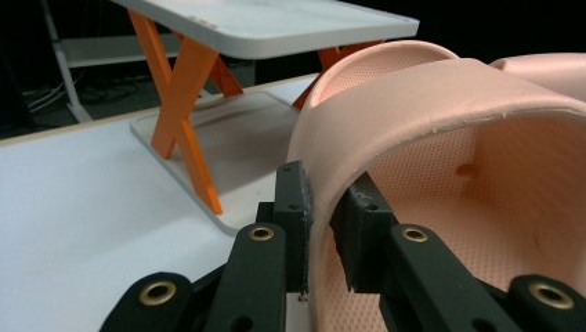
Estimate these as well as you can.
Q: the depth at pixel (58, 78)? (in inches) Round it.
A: About 73 inches.
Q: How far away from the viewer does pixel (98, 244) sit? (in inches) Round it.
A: Roughly 10 inches from the viewpoint.
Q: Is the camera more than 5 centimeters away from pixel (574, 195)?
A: Yes.
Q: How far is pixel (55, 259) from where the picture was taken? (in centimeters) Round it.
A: The depth is 23 centimeters.
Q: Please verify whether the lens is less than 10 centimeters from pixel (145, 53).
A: No.
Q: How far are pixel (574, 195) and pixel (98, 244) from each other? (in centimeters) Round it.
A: 30 centimeters or so.
